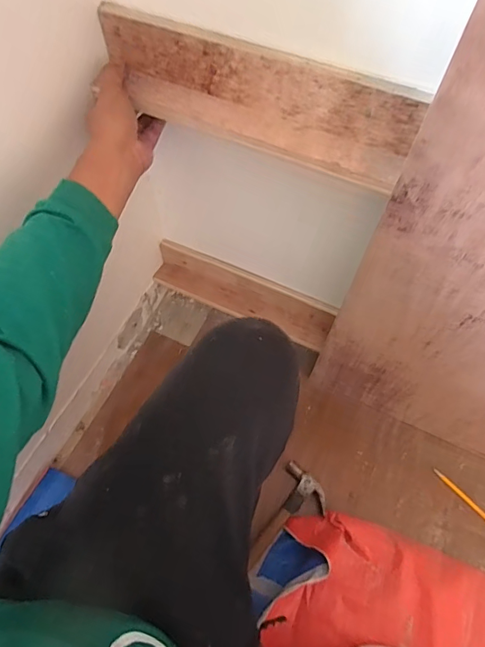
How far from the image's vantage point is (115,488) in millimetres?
426

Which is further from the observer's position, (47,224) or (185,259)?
(185,259)

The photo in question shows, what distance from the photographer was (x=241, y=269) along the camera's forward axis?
816 millimetres

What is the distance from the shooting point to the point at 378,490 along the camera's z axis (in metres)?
0.806

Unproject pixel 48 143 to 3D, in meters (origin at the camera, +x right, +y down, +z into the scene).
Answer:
(-0.245, -0.227, 0.529)

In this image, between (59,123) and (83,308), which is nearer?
(83,308)

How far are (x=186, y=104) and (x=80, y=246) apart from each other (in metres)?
0.224

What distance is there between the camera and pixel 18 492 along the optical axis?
29.29 inches

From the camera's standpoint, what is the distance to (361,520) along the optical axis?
2.506ft

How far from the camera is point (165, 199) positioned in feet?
2.405

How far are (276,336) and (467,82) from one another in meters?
0.266

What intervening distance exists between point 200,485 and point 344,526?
46.3 centimetres

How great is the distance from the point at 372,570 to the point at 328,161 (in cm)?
67.8

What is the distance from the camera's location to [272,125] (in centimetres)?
48.7

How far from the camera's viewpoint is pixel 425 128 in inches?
14.13

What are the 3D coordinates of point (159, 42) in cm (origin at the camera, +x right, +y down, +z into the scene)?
(-9.4, -31.9, 47.5)

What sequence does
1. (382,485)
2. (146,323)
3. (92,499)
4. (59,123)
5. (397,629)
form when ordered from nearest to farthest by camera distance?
(92,499), (59,123), (397,629), (382,485), (146,323)

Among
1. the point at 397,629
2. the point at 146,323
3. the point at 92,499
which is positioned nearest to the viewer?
the point at 92,499

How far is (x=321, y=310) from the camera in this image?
799 mm

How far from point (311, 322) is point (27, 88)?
57.9 cm

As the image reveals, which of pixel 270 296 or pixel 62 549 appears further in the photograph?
pixel 270 296

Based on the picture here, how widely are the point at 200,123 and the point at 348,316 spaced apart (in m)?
0.344

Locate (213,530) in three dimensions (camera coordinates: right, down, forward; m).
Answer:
(-0.027, 0.197, 0.396)
